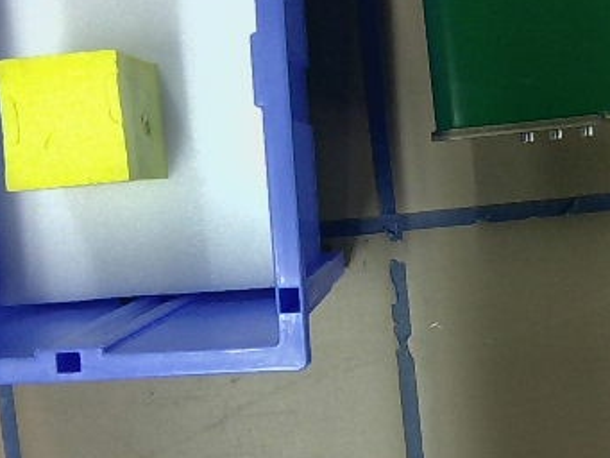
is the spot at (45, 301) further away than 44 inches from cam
No.

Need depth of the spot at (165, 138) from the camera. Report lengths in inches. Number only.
17.9

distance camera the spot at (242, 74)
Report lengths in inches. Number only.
17.6

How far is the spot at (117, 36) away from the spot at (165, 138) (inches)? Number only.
2.4

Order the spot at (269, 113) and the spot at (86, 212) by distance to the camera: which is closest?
spot at (269, 113)

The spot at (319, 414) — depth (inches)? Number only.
19.4

